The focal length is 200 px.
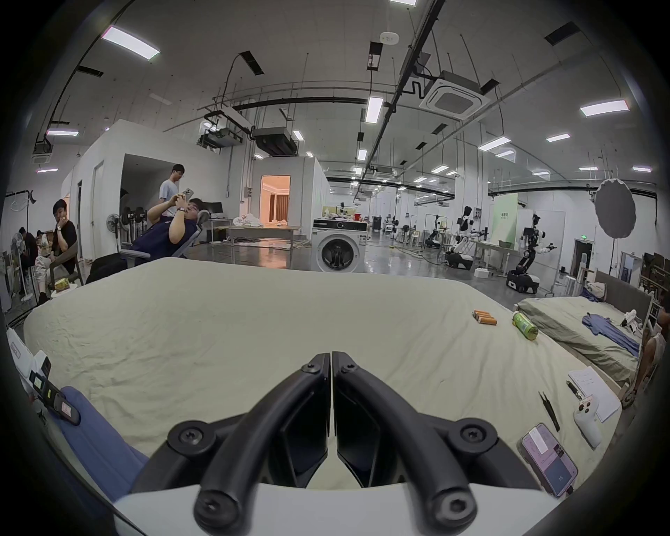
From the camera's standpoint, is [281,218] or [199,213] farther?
[281,218]

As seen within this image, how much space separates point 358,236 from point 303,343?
1.77m

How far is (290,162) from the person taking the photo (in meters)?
6.40

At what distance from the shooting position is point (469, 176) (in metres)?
5.45

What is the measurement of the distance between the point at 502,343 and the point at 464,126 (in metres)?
6.72

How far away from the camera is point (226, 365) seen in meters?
0.33

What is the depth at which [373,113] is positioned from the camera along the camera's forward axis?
3.58 metres

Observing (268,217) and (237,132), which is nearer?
(237,132)

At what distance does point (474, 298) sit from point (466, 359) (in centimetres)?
54.7

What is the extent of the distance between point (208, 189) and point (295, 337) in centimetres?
684.2

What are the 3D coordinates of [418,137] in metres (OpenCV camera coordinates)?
(3.739, -5.862, 7.136)

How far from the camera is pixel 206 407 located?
8.81 inches

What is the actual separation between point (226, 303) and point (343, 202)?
7.74m

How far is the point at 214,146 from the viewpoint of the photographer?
5.16 meters

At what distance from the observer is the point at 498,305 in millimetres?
711

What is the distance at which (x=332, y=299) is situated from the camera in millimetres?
707

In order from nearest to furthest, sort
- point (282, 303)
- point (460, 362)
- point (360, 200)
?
point (460, 362) → point (282, 303) → point (360, 200)

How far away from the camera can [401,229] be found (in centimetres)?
751.0

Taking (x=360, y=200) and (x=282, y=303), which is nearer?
(x=282, y=303)

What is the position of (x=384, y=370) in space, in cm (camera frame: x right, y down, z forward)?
(10.1, 20.9, 36.4)

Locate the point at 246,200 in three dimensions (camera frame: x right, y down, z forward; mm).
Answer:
(-3191, -2453, 6438)

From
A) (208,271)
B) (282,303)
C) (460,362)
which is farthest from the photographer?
(208,271)

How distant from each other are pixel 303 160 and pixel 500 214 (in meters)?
6.53
